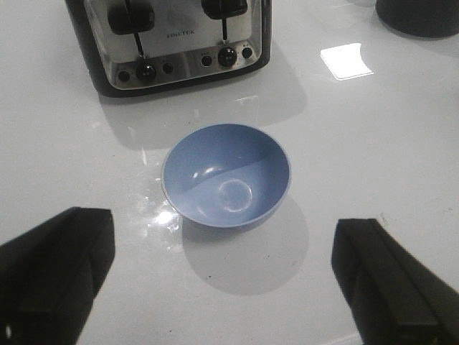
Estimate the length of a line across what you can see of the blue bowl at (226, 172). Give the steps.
Physical size ≈ 13.3 cm
Opposite edges: (162, 175), (290, 175)
Size in pixels = 290 - 162 = 128 px
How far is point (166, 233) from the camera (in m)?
0.387
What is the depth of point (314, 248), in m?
0.368
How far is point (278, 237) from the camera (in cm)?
37.8
